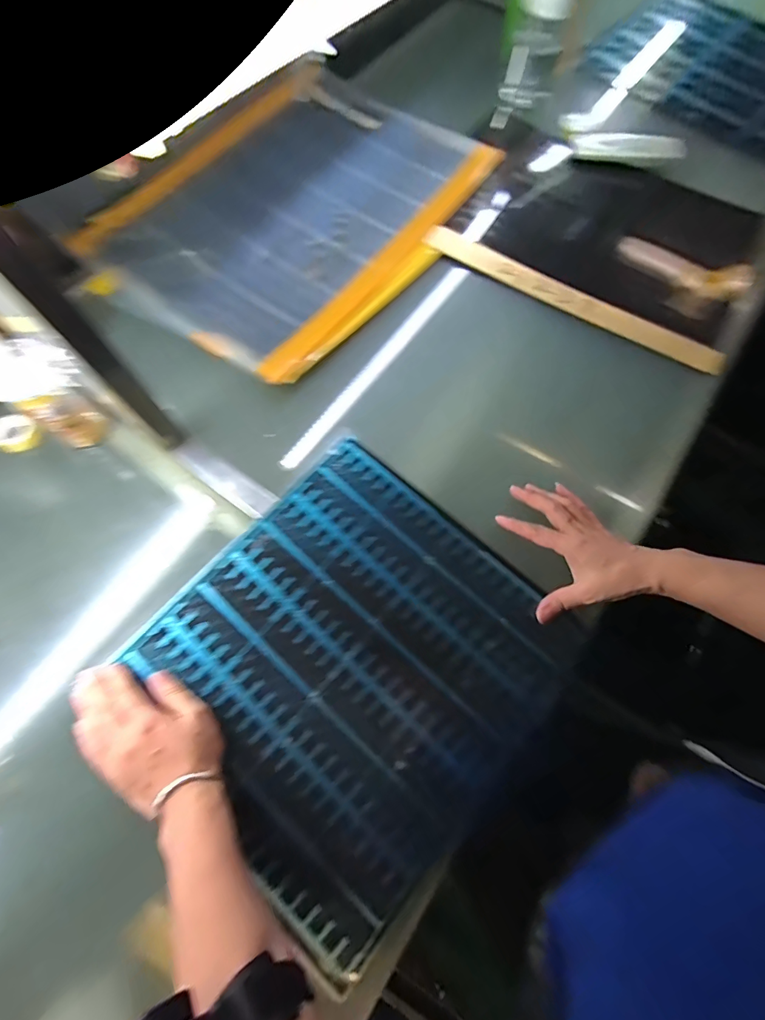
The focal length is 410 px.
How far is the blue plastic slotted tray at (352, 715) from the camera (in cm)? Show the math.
Edges: (577, 617), (309, 954)
Real span ≈ 43.7 cm
Span in the image = √((577 − 309)² + (954 − 617)²) = 431 px
Depth = focal length × real span ÷ span in the image = 410 × 43.7 ÷ 431 = 41.6 cm
